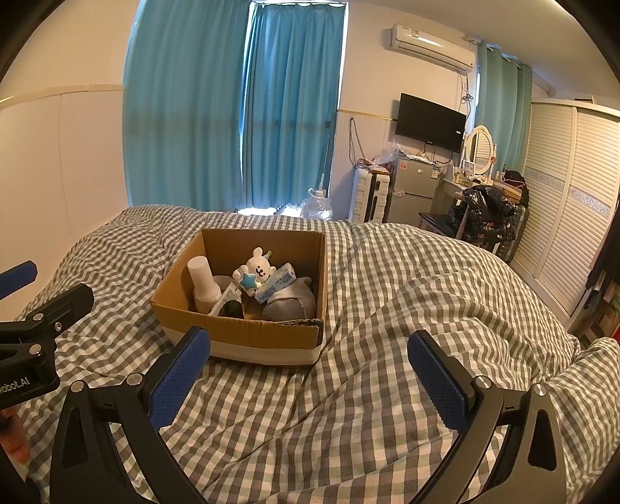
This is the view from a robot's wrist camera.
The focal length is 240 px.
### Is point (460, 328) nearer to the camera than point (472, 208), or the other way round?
Between point (472, 208) and point (460, 328), the one more in the foreground is point (460, 328).

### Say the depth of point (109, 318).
The distance between the lens and point (109, 318) is 24.6 centimeters.

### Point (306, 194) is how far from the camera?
The depth of point (306, 194) is 244.6 centimeters.

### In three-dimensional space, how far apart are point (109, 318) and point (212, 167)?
The Euclidean distance from point (109, 318) to point (212, 167) measures 171.5 centimeters.

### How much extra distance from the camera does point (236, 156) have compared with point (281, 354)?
The extra depth of point (236, 156) over point (281, 354) is 186.6 centimeters.

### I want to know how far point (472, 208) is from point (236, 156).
The distance from point (472, 208) to point (236, 156) is 209.1 centimeters.

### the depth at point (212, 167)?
The depth at point (212, 167) is 167.8 centimeters.

